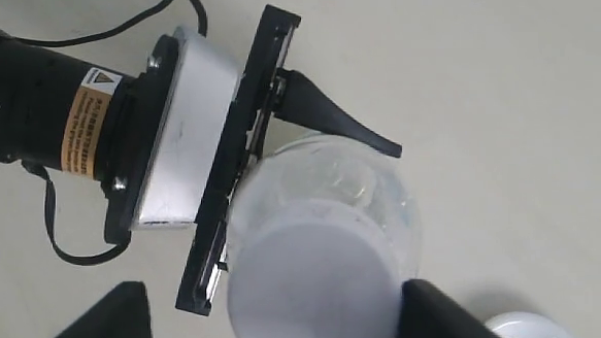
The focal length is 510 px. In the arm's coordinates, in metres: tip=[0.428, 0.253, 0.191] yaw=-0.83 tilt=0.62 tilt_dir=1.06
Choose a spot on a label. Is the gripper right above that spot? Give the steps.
Label: at (98, 88)
Spot straight below the gripper: (276, 318)
Error right in the image: about -0.102 m
Error up in the image: about 0.099 m
Image right, in the arm's axes = (cos(yaw), sin(yaw)) = (cos(-0.83), sin(-0.83)) = (0.675, -0.738)
Image up, in the arm's axes = (-sin(yaw), cos(yaw)) = (0.738, 0.675)
Move = error right * image right + error up * image up = -0.102 * (0.675, -0.738) + 0.099 * (0.738, 0.675) = (0.004, 0.142) m
Target = tip + move = (0.428, 0.253) + (0.004, 0.142) = (0.432, 0.395) m
Distance to move = sqrt(0.004^2 + 0.142^2) = 0.142 m
Lined up (within 0.02 m)? 0.142 >= 0.02, so no
